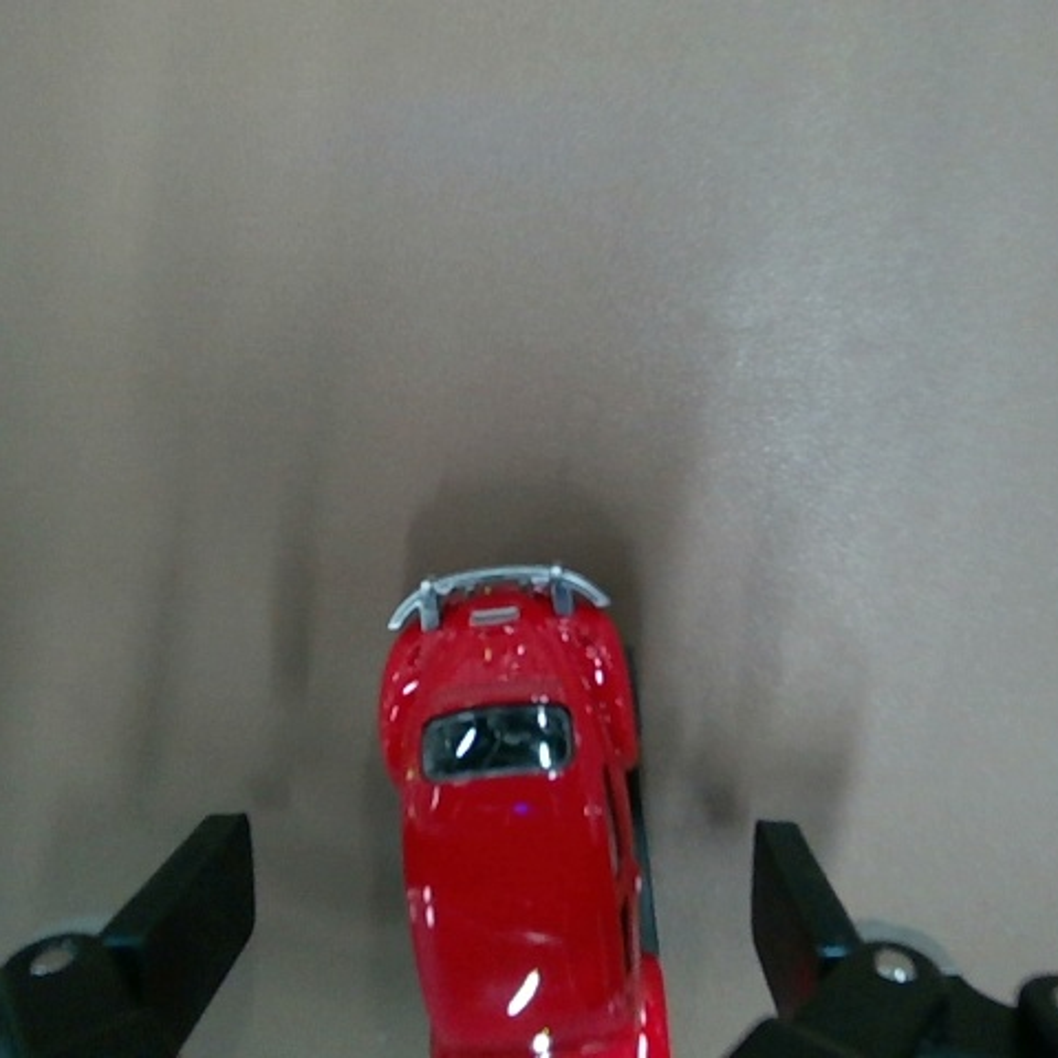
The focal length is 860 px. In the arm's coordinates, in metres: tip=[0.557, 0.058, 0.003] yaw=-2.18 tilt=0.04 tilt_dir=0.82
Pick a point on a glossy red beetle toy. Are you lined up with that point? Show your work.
Glossy red beetle toy: pixel (510, 739)
Going straight down, the gripper lands at: (511, 842)
Error right in the picture ≈ 0.003 m
Error up in the picture ≈ 0.033 m
Picture right, in the arm's axes = (cos(yaw), sin(yaw)) = (cos(-2.18), sin(-2.18)) = (-0.572, -0.820)
Picture up, in the arm's axes = (-sin(yaw), cos(yaw)) = (0.820, -0.572)
Move = error right × picture right + error up × picture up = 0.003 × (-0.572, -0.820) + 0.033 × (0.820, -0.572) = (0.025, -0.021) m
New position = tip + move = (0.557, 0.058) + (0.025, -0.021) = (0.582, 0.037) m
Distance to move = √(0.025² + (-0.021)²) = 0.033 m
Lined up (within 0.02 m)? 0.033 ≥ 0.02, so no
